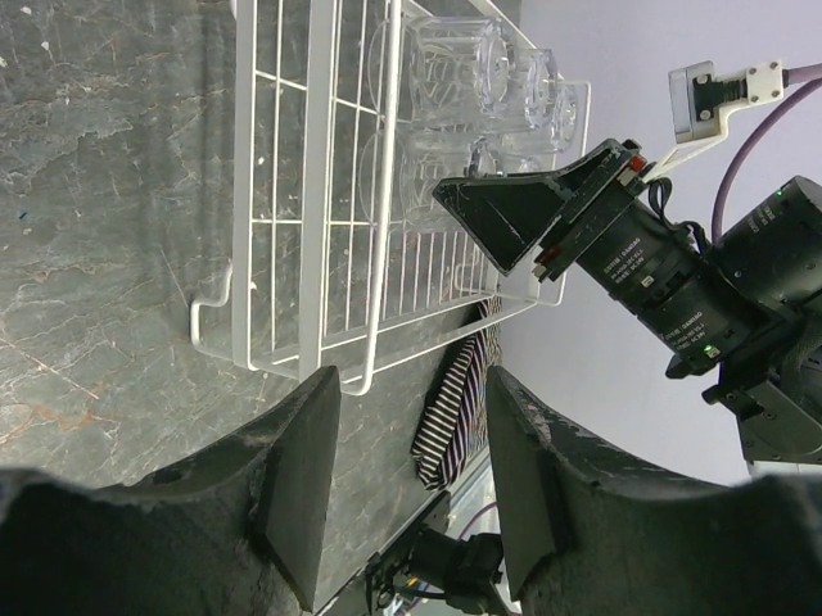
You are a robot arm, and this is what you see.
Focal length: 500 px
Question: Does the TCP fall short of the rack at (x=321, y=257) after 70 mm along its heading? Reply YES or NO.
Answer: YES

Question: How far left or right of the fingertips is the cups at (x=450, y=77)? A rough figure will do. Reply in plain English.
Answer: 26 mm to the right or so.

Question: teleop check: sideways distance from claw to the rack at (x=321, y=257)? A rough figure will do. Reply in plain English.
Answer: Approximately 47 mm to the left.

